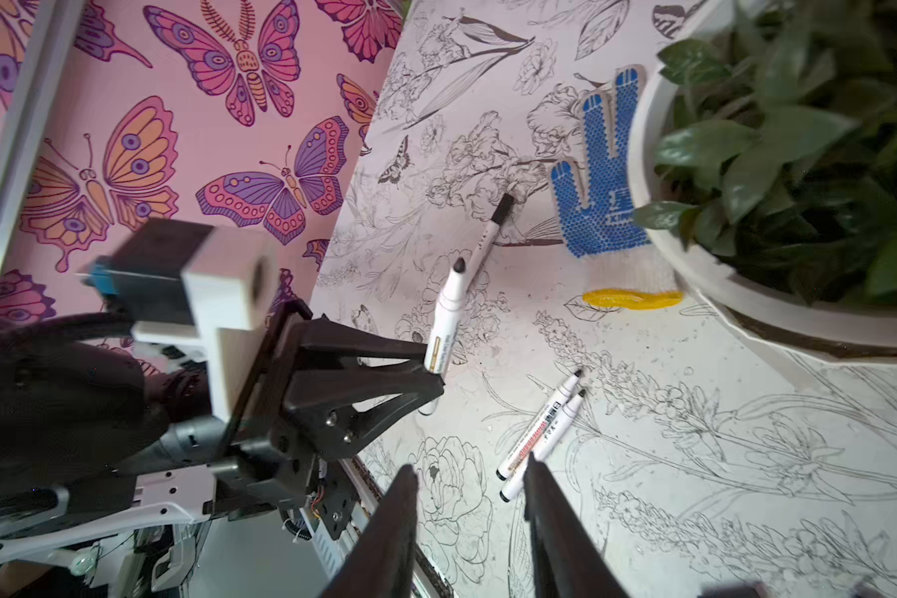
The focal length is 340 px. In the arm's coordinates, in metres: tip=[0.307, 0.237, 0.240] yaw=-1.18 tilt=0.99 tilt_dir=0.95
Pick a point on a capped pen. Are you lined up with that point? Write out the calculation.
Capped pen: pixel (489, 232)
Spot straight below the gripper: (649, 434)
Error right in the picture ≈ -0.133 m
Error up in the picture ≈ 0.201 m
Picture right, in the arm's axes = (cos(yaw), sin(yaw)) = (cos(-1.18), sin(-1.18)) = (0.381, -0.925)
Picture up, in the arm's axes = (-sin(yaw), cos(yaw)) = (0.925, 0.381)
Move = error right × picture right + error up × picture up = -0.133 × (0.381, -0.925) + 0.201 × (0.925, 0.381) = (0.135, 0.200) m
Goal = tip + move = (0.307, 0.237) + (0.135, 0.200) = (0.442, 0.437) m
Length of the move = √(0.135² + 0.200²) = 0.241 m
Lined up (within 0.02 m)? 0.241 ≥ 0.02, so no
